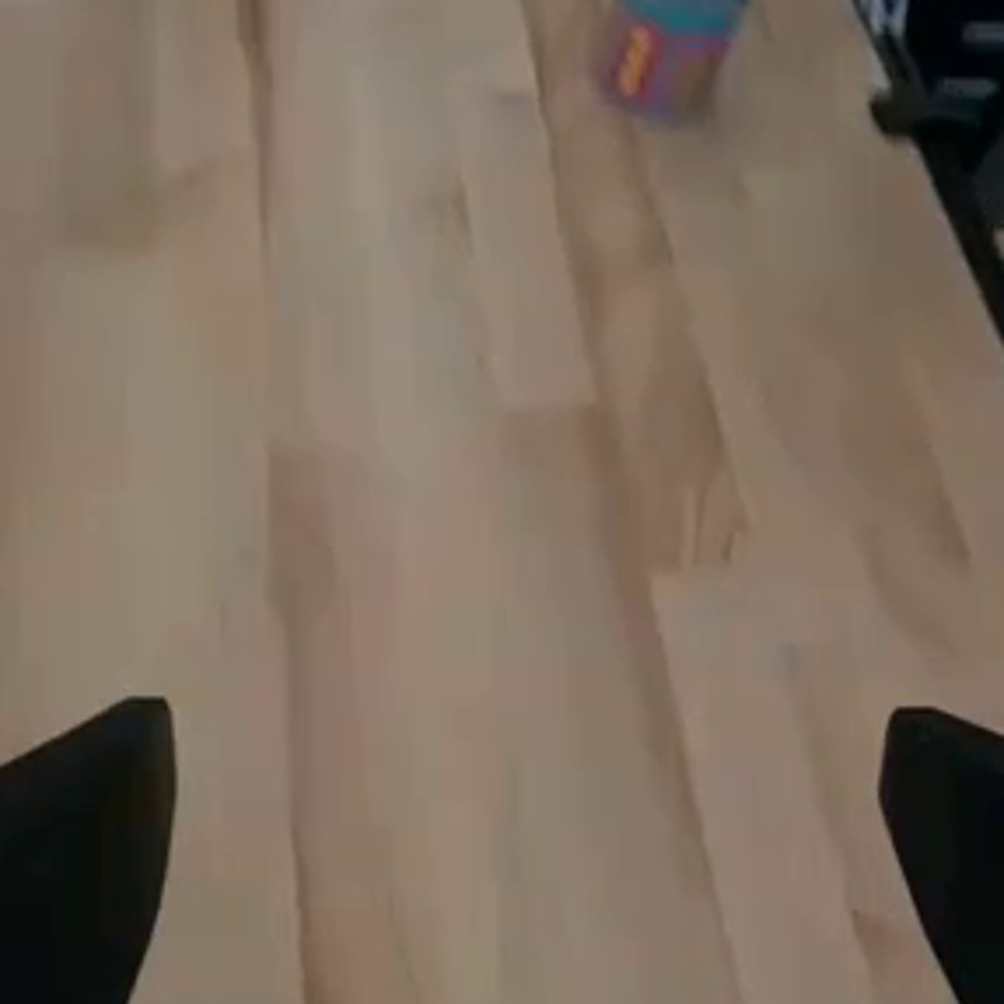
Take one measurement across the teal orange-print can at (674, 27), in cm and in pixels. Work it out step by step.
Physical span ≈ 5.8 cm
Edge pixels: (614, 7), (730, 46)
Apparent span = √((730 − 614)² + (46 − 7)²) = 122 px
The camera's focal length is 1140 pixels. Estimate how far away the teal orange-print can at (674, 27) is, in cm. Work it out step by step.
Distance from the camera = focal length × physical span / apparent span = 1140 × 5.8 / 122 = 54.2 cm
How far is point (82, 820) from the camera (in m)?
0.082
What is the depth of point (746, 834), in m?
0.394
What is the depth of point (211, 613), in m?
0.402
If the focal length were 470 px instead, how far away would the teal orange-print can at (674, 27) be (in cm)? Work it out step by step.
Distance from the camera = focal length × physical span / apparent span = 470 × 5.8 / 122 = 22.3 cm
